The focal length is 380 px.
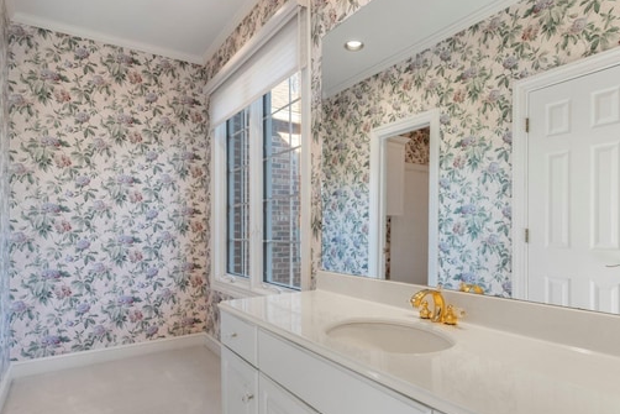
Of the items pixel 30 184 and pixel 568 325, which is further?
pixel 30 184

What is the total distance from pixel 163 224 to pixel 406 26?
261 cm

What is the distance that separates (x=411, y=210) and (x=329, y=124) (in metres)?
0.69

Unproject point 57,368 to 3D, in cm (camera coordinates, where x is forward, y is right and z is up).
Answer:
(287, -195, -126)

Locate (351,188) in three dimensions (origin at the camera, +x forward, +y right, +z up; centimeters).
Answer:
(177, 19, 8)

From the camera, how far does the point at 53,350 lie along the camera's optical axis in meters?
2.87

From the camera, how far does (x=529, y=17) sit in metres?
1.10

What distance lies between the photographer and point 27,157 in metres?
2.84

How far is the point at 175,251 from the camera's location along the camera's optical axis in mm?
3386

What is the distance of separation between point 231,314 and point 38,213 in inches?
86.8

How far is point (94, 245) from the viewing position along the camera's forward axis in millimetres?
3046

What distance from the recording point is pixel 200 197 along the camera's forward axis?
3533 mm

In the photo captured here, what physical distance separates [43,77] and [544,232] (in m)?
3.42

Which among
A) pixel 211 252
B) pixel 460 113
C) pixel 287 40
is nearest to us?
pixel 460 113

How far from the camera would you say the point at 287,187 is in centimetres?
258

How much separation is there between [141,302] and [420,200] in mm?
2730

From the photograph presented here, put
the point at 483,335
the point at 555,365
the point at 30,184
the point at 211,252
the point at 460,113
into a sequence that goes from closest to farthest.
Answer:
the point at 555,365 → the point at 483,335 → the point at 460,113 → the point at 30,184 → the point at 211,252

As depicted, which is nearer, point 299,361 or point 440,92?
point 299,361

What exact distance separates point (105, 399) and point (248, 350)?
163cm

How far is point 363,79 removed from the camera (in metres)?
1.70

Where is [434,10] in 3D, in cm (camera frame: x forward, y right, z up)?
(141, 45, 71)

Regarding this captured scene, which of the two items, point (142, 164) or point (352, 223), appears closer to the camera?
point (352, 223)

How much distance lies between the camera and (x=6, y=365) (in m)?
2.55
